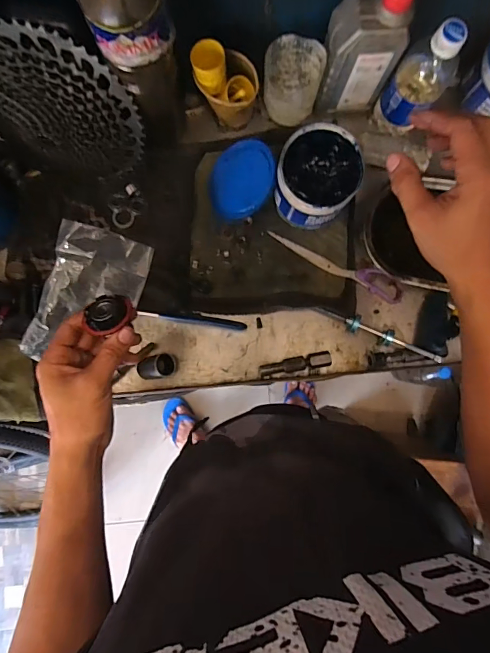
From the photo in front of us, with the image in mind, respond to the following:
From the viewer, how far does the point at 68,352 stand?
39.0 centimetres

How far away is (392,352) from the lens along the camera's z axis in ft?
1.76

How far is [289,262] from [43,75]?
0.35 m

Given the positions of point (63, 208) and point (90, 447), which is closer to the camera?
point (90, 447)

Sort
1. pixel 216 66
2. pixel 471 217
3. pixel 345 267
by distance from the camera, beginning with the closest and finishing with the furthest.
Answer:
pixel 471 217 → pixel 216 66 → pixel 345 267

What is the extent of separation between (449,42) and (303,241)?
0.26 m

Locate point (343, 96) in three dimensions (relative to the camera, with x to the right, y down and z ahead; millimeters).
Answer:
(130, -302, 533)

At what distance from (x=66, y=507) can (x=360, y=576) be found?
0.26 meters

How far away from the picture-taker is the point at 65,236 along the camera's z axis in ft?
1.54

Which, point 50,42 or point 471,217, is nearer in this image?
point 471,217

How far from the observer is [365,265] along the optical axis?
1.871 ft

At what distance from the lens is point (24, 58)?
0.41 metres

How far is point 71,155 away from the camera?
49.2cm

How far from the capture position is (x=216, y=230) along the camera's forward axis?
0.56 metres

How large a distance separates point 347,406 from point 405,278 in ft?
3.08

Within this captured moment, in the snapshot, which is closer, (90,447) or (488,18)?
(90,447)

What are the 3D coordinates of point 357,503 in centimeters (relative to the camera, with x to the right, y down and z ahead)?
(9.6, 15.1, 34.7)

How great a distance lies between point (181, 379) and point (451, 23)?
0.51 m

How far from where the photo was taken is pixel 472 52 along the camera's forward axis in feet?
1.75

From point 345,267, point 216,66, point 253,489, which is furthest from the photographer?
point 345,267

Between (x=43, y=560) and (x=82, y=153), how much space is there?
0.44m

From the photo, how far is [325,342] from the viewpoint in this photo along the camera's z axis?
0.55m

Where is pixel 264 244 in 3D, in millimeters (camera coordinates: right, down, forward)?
(27, -113, 560)
